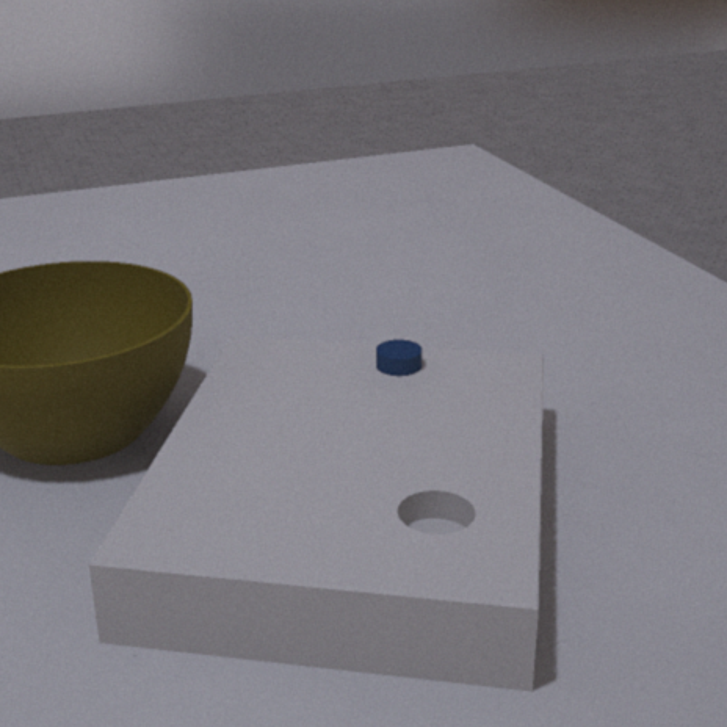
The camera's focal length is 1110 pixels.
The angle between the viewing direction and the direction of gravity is 64 degrees.
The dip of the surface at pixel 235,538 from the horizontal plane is 0 degrees.
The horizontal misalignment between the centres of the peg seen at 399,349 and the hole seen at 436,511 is 9.7 centimetres.
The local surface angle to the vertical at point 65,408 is 15 degrees.
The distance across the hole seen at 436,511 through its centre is 2.3 centimetres.
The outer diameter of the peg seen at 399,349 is 1.7 centimetres.
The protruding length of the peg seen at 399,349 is 0.7 centimetres.
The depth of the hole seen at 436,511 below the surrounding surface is 1.0 centimetres.
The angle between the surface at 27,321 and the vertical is 20 degrees.
